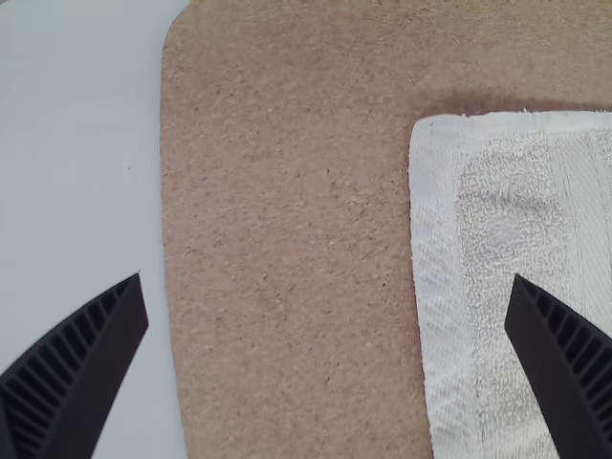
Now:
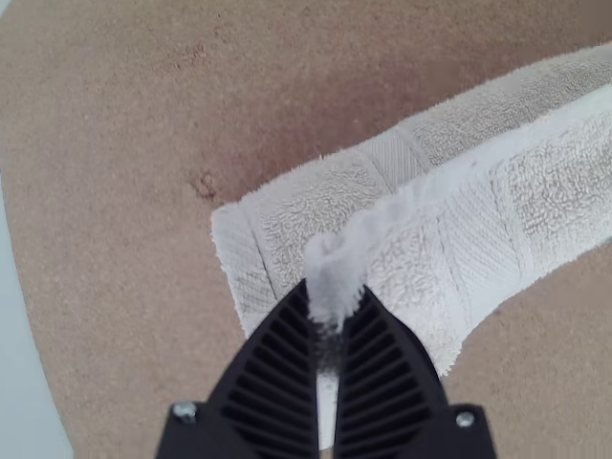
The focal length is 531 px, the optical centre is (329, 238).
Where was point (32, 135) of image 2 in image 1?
[234, 242]
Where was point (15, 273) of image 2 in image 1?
[180, 426]
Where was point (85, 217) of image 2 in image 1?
[316, 388]
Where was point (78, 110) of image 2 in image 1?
[320, 231]
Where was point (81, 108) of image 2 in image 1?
[326, 229]
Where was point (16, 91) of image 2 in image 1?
[205, 160]
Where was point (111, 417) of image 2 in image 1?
out of view
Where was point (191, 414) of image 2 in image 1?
on the gripper
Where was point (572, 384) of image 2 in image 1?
out of view
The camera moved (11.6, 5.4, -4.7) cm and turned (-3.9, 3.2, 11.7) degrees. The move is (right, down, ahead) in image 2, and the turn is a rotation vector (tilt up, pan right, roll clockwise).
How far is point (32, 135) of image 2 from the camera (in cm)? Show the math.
Same point in image 1: (234, 242)
Lens distortion: too large to triangulate
Depth by eye ≈ 24.2 cm
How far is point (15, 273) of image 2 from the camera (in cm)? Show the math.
Same point in image 1: (180, 426)
Lens distortion: too large to triangulate
Depth by eye ≈ 23.9 cm
